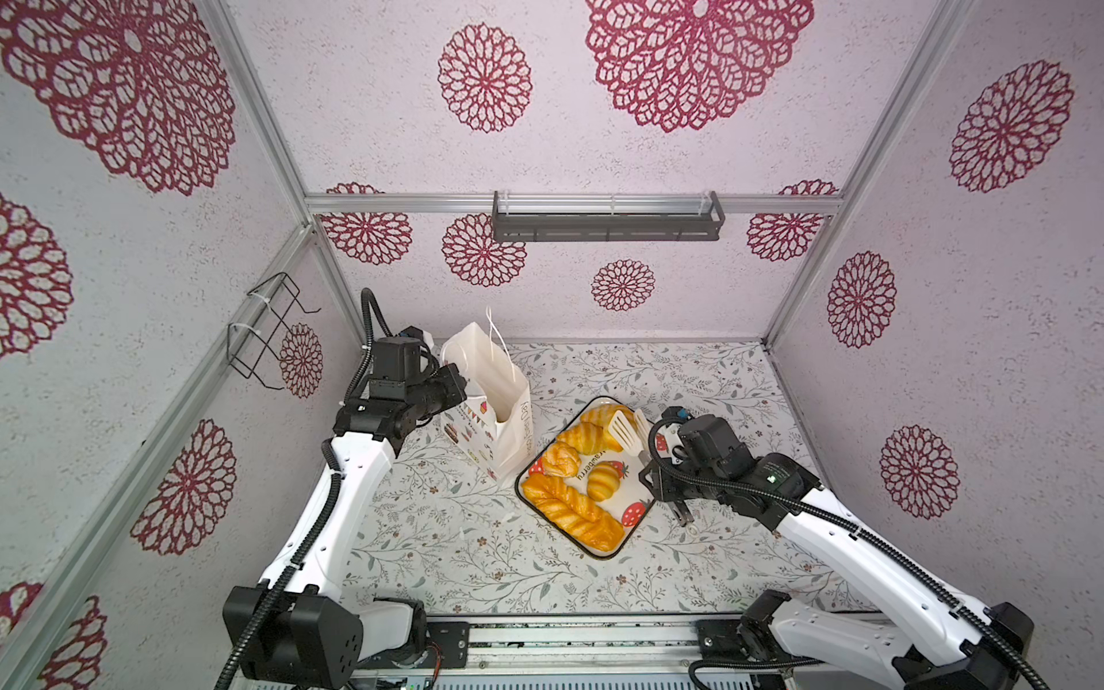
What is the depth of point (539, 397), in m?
1.12
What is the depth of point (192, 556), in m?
0.68
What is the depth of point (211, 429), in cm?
71.7
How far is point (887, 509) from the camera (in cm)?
86.6
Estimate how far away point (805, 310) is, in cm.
113.7
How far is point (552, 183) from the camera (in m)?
0.93
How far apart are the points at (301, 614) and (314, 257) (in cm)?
88.8
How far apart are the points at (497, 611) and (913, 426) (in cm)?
85.6
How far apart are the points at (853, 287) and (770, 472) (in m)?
0.69
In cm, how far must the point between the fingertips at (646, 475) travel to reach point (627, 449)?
5.6
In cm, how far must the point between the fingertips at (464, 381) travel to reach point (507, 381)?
12.9
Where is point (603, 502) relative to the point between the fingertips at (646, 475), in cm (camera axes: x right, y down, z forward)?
-5.8, 9.2, 15.5
